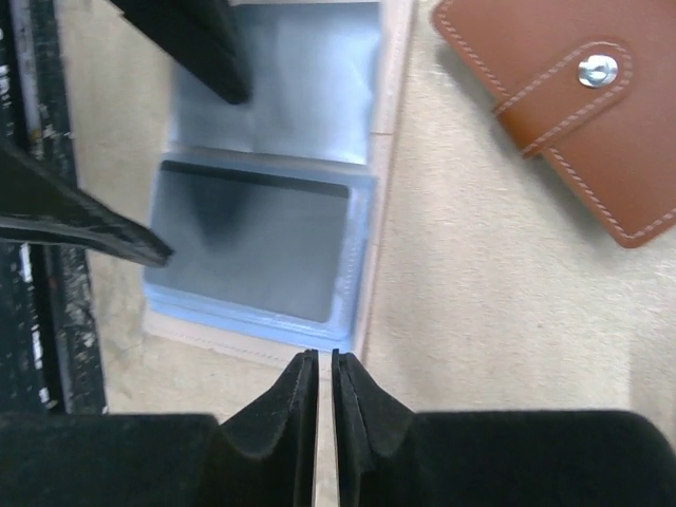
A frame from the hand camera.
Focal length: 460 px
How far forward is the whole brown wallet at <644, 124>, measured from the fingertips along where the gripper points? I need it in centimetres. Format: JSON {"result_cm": 4}
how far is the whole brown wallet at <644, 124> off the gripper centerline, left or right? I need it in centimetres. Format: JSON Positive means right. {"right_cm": 10}
